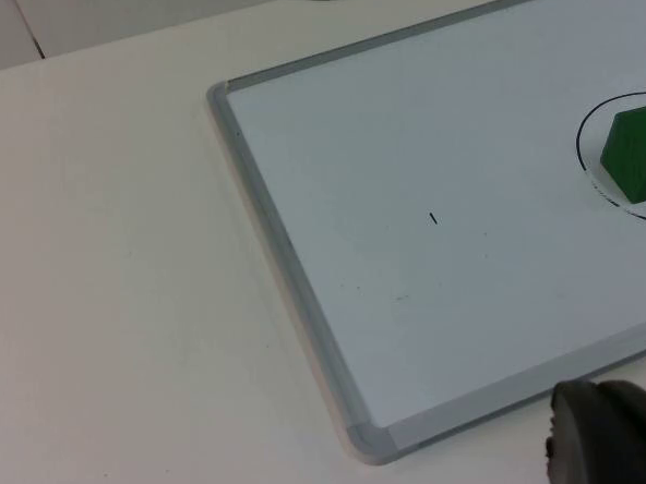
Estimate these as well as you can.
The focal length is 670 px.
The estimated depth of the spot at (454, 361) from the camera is 422 millimeters.
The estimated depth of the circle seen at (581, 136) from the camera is 542 millimeters.
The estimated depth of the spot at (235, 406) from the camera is 418 millimeters.
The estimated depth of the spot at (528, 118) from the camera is 562 millimeters.
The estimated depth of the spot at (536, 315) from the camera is 438 millimeters.
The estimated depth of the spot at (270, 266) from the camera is 488 millimeters.
